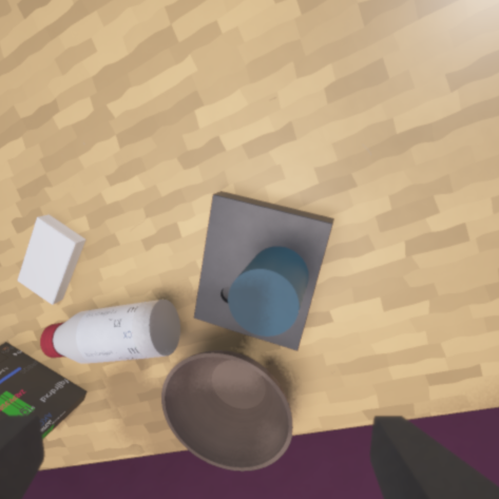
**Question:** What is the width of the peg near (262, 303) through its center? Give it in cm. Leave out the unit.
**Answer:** 4

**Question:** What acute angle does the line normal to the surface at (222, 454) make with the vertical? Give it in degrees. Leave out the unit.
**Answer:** 66

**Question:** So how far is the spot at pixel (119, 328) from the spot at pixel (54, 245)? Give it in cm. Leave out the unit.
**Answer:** 9

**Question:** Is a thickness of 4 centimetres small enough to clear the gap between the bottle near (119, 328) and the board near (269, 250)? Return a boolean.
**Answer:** false

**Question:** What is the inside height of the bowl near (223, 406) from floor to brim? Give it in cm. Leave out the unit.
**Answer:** 4

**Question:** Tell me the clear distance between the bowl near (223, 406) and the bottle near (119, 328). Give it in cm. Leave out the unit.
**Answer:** 1

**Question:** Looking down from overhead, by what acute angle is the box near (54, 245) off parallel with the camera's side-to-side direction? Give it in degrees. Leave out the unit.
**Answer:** 60

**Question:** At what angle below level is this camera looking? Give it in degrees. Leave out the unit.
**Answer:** 68

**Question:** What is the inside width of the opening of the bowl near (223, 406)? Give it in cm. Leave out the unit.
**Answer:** 10

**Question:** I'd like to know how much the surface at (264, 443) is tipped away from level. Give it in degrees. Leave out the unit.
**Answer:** 58

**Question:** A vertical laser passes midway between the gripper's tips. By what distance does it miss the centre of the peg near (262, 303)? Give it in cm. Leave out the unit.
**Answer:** 2

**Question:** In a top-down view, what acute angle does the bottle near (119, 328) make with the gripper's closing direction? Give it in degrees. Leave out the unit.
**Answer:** 15

